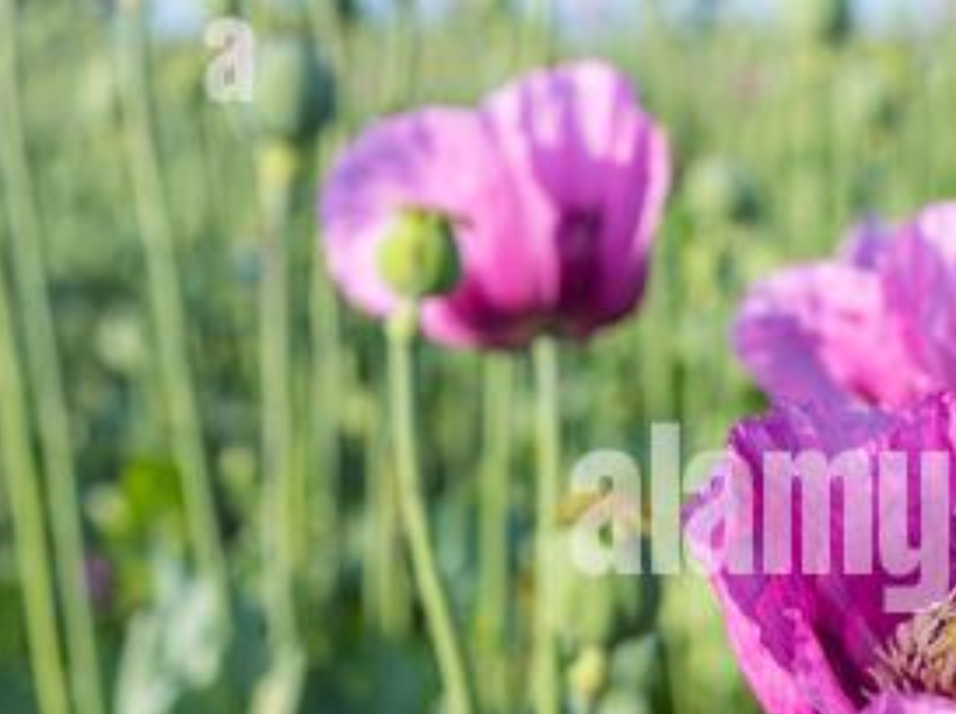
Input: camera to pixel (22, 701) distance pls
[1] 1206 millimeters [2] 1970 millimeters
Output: [1] 1206 millimeters
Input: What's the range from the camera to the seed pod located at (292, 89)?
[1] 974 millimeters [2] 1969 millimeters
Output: [1] 974 millimeters
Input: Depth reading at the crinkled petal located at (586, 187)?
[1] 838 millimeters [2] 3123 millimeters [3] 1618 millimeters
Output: [1] 838 millimeters
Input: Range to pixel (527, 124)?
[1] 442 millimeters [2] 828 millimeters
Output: [2] 828 millimeters
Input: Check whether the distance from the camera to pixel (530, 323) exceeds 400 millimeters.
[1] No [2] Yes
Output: [2] Yes
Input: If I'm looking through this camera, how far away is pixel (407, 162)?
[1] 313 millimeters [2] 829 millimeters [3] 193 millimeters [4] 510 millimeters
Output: [2] 829 millimeters
